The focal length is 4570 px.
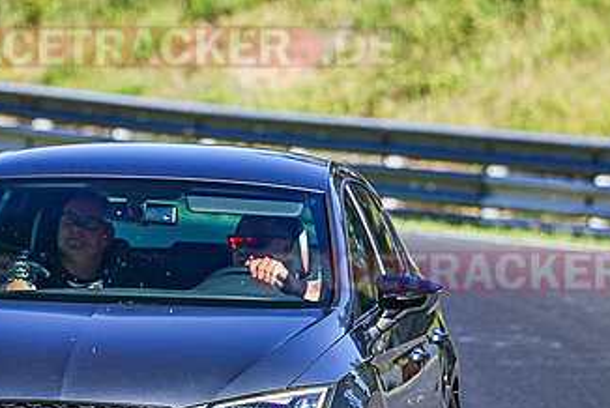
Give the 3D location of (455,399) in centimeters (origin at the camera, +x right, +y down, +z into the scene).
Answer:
(66, 86, 2010)

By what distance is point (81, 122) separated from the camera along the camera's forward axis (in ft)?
178

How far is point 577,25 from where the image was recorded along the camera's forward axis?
6544 centimetres

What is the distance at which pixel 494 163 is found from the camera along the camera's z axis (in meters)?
48.5

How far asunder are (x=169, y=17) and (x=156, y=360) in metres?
59.8

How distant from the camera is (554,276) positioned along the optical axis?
40.7 m

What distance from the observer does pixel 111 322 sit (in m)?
15.8

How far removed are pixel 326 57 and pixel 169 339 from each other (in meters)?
53.4

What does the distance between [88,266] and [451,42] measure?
5060 cm

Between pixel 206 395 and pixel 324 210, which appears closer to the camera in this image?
pixel 206 395

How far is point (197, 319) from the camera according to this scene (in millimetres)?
16038

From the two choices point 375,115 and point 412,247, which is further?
point 375,115

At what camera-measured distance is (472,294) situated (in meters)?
38.1

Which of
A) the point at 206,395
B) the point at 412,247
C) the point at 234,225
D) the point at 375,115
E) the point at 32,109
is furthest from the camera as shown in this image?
the point at 375,115

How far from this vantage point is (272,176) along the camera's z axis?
59.2ft

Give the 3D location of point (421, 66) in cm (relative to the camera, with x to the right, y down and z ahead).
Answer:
(170, -200, 6660)

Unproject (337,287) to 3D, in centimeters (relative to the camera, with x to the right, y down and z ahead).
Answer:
(12, 31, 1701)

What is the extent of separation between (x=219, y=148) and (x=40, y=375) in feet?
14.0

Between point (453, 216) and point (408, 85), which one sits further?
point (408, 85)

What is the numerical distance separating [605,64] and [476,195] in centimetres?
1418

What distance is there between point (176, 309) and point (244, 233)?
47.5 inches

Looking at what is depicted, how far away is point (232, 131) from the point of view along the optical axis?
171ft

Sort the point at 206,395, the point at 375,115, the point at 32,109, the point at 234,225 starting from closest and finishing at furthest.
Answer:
the point at 206,395
the point at 234,225
the point at 32,109
the point at 375,115
